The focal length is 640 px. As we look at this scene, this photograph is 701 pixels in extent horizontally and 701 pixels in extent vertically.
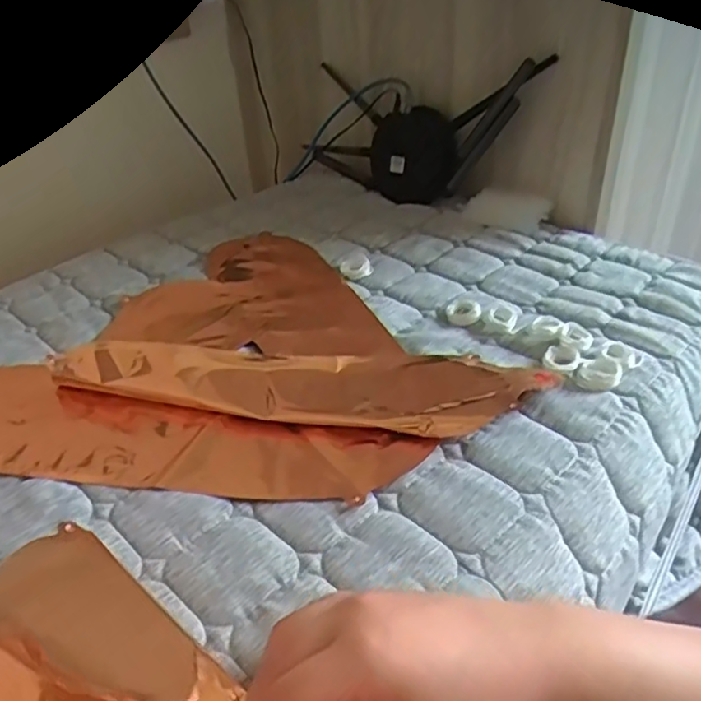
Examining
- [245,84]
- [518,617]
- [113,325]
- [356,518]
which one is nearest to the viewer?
[518,617]

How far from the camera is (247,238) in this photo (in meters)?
0.72

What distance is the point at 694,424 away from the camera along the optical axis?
514mm

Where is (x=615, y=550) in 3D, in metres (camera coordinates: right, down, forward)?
(0.173, 0.131, 0.419)

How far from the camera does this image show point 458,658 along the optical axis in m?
0.27

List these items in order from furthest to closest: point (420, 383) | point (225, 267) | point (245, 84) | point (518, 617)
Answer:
point (245, 84) > point (225, 267) > point (420, 383) > point (518, 617)

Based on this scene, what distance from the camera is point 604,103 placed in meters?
0.62

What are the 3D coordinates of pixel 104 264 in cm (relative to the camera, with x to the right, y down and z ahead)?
(-26.6, -9.3, 69.3)

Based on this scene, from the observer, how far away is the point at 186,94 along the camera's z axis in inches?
39.97

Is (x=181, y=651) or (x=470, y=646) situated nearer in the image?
(x=470, y=646)

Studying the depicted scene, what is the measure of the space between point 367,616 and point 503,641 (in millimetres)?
61

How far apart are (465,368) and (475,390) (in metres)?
0.05

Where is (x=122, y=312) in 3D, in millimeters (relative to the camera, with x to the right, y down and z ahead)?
(-217, -36, 609)

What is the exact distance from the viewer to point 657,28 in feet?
2.09

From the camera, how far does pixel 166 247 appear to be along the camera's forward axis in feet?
2.35

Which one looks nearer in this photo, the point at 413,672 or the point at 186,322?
the point at 413,672

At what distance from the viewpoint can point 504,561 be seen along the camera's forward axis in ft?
1.23

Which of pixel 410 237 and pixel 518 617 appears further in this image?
pixel 410 237

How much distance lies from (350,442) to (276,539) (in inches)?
3.72

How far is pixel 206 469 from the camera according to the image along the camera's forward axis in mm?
444

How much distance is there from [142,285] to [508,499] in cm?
42.9

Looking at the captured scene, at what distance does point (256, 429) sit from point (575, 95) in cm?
45.8

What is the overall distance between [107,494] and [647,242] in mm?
786
